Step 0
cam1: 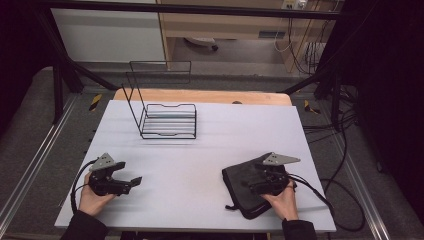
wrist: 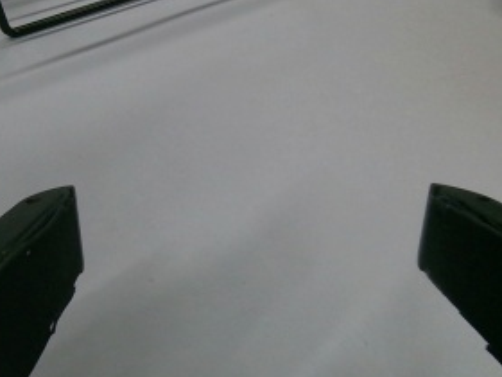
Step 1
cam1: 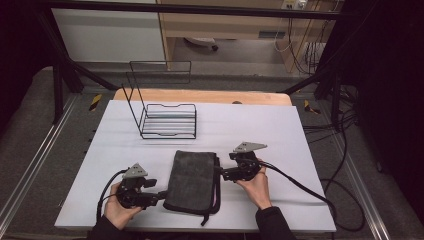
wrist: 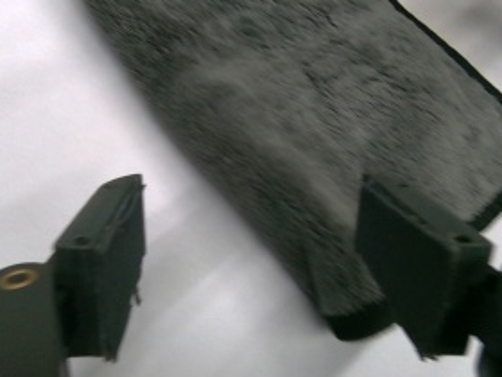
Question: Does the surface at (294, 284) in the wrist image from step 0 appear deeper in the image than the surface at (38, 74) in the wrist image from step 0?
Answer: nope

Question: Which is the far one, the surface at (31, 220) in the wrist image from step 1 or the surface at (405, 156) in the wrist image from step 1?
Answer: The surface at (405, 156) in the wrist image from step 1 lies farther out.

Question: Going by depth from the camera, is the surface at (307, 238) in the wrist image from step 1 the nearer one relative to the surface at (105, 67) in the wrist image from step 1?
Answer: yep

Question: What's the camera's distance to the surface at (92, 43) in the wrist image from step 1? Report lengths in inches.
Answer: 6.3 inches from the camera.

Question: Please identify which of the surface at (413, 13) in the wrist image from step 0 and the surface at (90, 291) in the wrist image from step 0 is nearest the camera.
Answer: The surface at (90, 291) in the wrist image from step 0 is in front.

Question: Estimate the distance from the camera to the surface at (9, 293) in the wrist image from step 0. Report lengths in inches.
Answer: About 2.4 inches from the camera.

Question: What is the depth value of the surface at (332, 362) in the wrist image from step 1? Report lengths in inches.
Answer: That's 5.3 inches.

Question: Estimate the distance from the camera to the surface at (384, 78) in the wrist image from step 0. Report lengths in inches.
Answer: 8.4 inches.

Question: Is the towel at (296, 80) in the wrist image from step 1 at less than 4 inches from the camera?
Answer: nope

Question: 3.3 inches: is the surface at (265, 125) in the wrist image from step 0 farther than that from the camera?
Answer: yep

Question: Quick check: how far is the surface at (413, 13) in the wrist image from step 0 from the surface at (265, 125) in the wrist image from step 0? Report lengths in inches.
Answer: Somewhere around 6.1 inches.

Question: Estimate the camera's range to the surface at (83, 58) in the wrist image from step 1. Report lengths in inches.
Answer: It's 6.1 inches away.

